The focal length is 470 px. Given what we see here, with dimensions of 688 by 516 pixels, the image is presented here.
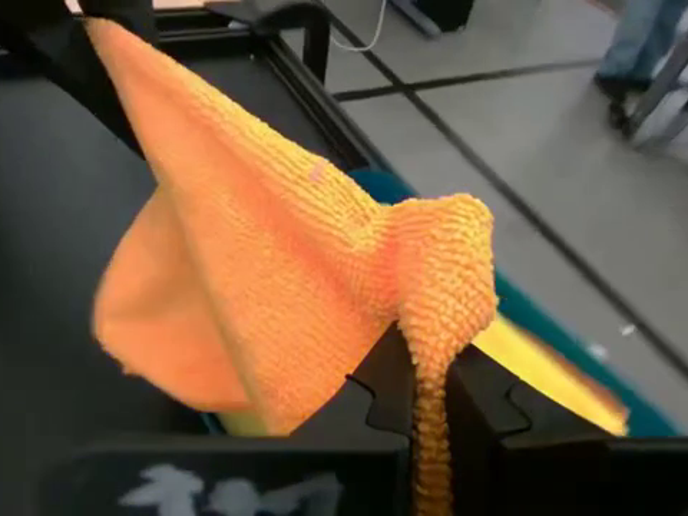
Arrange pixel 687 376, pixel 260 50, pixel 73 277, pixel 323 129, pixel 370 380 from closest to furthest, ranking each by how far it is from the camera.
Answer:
pixel 370 380 → pixel 73 277 → pixel 323 129 → pixel 260 50 → pixel 687 376

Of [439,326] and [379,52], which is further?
[379,52]

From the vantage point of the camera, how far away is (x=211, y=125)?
130 mm

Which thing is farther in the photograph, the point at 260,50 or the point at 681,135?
the point at 681,135

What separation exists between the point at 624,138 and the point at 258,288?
260.1cm

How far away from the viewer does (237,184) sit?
13.0cm

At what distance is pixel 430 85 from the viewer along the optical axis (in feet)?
7.286

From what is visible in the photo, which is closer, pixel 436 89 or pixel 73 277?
pixel 73 277

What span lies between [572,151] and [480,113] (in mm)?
455

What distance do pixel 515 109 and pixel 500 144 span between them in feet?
1.106

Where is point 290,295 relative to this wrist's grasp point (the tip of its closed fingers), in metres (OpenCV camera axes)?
(-0.032, -0.009, 0.017)

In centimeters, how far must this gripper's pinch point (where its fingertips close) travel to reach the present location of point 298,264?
3.8

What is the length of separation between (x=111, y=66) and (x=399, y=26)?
8.952ft

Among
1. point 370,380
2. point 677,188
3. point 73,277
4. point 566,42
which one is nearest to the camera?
point 370,380

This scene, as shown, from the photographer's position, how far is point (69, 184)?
34.7 cm

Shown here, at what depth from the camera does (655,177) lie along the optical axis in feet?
6.732

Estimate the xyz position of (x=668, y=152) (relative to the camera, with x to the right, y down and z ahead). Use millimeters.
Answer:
(1629, -529, 2208)

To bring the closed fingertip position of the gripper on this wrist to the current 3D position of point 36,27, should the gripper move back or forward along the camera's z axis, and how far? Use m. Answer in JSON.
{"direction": "forward", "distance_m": 0.043}

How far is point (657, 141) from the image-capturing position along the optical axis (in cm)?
226.0

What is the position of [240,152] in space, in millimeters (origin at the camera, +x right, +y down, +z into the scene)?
(-28, -28, 126)

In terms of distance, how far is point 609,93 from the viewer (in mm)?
2493

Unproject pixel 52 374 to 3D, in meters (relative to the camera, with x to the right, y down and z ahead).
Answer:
(-0.158, 0.064, 0.260)

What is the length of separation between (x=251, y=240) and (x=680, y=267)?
2031 millimetres

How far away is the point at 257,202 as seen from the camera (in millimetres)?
128

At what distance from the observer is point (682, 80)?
2.192 m

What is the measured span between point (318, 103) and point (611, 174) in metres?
1.998

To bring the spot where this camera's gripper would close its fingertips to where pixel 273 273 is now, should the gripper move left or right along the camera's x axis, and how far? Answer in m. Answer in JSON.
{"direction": "left", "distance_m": 0.037}
